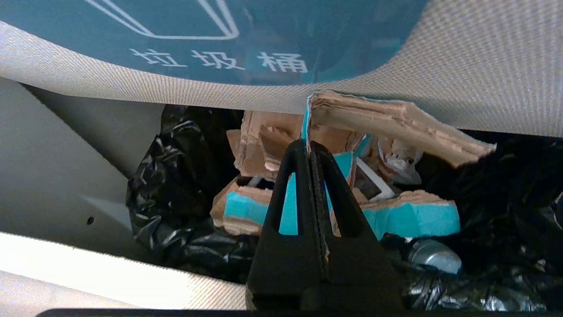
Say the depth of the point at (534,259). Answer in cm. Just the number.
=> 15.8
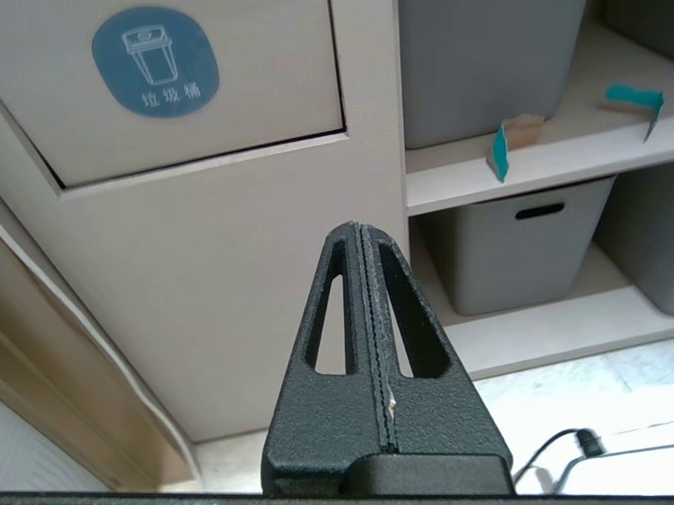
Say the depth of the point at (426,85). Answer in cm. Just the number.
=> 53.6
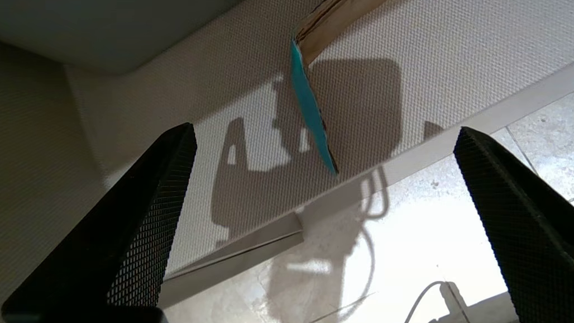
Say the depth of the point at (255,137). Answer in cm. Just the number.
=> 18.7
